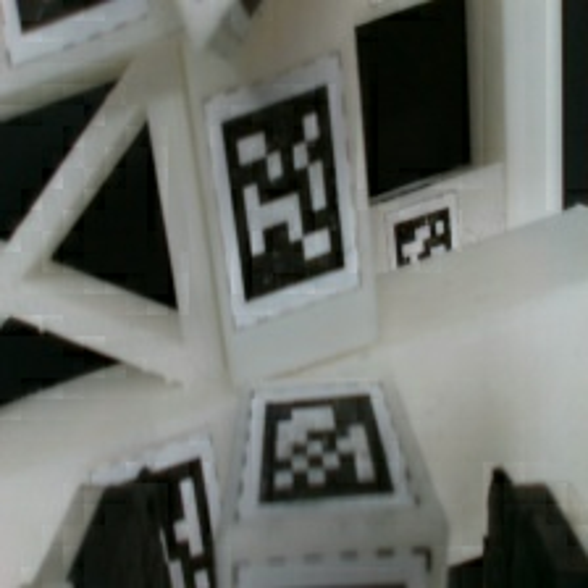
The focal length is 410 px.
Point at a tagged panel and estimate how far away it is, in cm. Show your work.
Position in the image: (282, 190)
Edge pixels: (211, 228), (360, 208)
Apparent size = sqrt((360 - 211)^2 + (228 - 208)^2) = 150 px
Actual size: about 2.8 cm
Depth = focal length * actual size / apparent size = 410 * 2.8 / 150 = 7.7 cm
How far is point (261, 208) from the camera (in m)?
0.078
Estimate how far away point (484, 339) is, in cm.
8.2
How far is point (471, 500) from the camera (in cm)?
8.6
